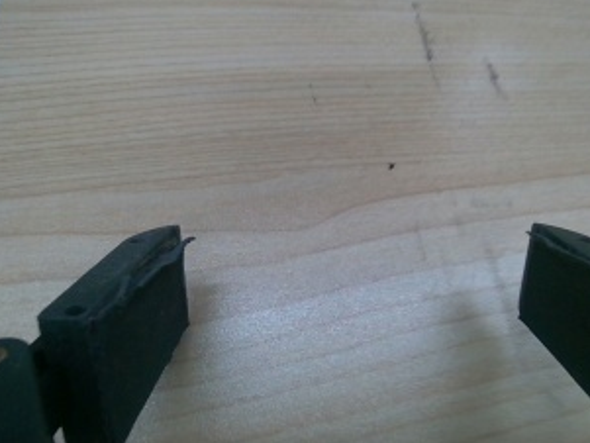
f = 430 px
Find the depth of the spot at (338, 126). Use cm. 13.1 centimeters
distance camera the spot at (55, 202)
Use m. 0.117 meters
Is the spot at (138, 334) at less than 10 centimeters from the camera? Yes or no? Yes
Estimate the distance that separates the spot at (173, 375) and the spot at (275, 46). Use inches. 4.3 inches
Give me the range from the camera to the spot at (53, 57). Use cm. 14.0 centimeters
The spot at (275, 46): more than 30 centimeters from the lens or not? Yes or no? No
